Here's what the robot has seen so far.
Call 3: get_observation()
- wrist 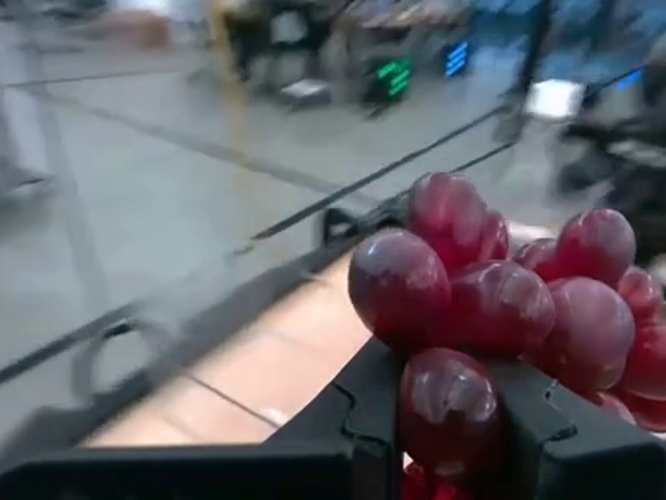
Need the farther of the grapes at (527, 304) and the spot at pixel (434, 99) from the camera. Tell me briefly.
the spot at pixel (434, 99)

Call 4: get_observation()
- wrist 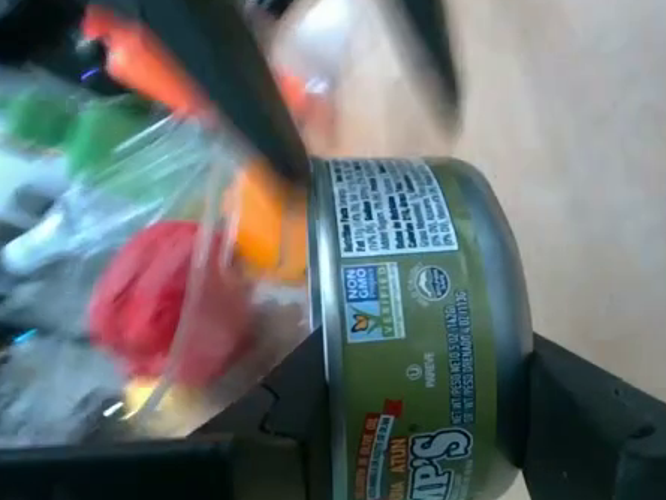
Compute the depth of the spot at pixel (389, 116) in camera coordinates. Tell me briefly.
That's 1.1 ft.

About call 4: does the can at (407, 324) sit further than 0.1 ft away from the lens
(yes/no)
yes

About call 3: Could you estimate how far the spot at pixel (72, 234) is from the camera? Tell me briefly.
Roughly 8.2 ft.

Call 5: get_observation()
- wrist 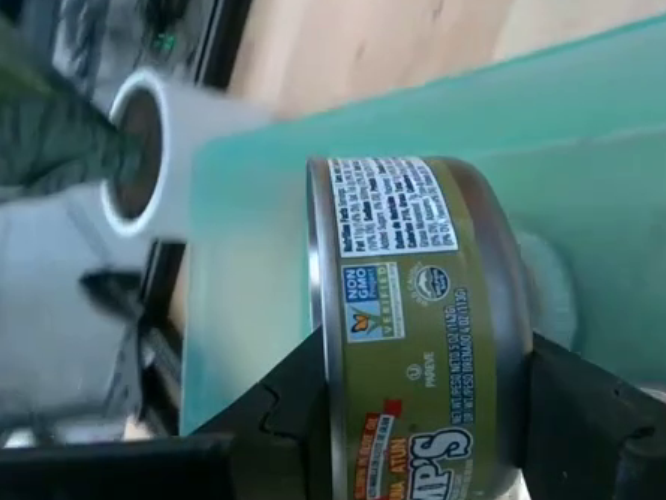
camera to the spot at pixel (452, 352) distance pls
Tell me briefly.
Approximately 0.3 ft.

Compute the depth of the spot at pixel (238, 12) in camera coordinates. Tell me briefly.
Roughly 1.1 ft.

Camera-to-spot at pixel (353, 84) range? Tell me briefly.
The depth is 0.9 ft.

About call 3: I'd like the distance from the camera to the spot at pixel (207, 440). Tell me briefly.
It's roughly 1.3 ft from the lens.

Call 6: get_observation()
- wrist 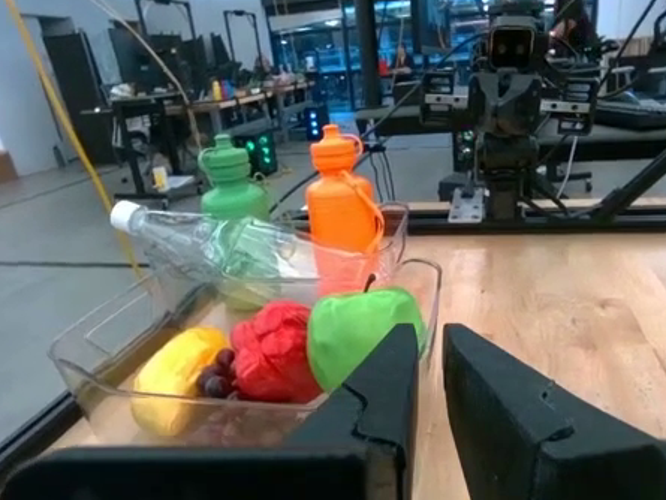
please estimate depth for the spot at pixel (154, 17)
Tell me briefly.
Maybe 16.7 ft.

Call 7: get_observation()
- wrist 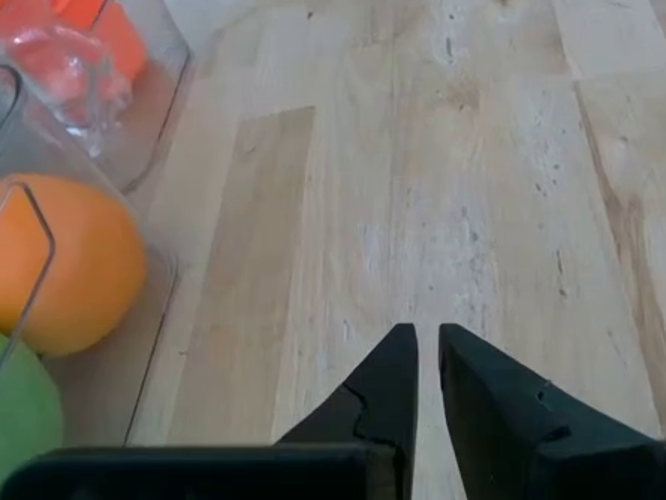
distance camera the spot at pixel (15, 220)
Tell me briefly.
Somewhere near 0.6 ft.

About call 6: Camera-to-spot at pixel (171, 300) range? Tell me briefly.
About 1.6 ft.

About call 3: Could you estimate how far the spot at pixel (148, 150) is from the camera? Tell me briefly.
About 11.8 ft.

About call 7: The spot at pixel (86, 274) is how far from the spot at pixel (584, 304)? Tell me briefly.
~0.7 ft

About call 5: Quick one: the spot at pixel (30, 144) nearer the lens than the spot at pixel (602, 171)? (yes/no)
no

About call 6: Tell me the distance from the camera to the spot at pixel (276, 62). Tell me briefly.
It's 17.5 ft away.

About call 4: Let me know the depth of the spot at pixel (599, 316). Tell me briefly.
I'd say 0.5 ft.

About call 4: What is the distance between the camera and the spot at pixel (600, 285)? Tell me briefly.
I'd estimate 0.5 ft.

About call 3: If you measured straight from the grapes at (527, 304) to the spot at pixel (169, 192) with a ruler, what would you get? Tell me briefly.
Close to 10.2 ft.

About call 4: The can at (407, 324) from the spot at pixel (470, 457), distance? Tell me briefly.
Somewhere around 0.1 ft.

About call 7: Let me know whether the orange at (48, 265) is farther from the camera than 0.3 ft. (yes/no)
yes

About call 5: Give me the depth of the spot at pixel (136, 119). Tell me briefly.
About 1.0 ft.

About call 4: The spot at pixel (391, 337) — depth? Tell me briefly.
It's about 0.3 ft away.

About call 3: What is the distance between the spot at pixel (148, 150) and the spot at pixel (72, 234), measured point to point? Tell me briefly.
About 4.2 ft.

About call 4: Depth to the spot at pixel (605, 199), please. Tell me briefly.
I'd estimate 0.6 ft.

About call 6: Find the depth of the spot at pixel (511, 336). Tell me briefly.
The spot at pixel (511, 336) sits about 1.5 ft away.

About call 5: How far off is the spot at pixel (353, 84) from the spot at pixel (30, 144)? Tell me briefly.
It's about 0.5 ft.

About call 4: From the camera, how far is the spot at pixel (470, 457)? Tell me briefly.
Estimated at 0.3 ft.

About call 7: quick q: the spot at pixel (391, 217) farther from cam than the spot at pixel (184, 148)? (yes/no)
no

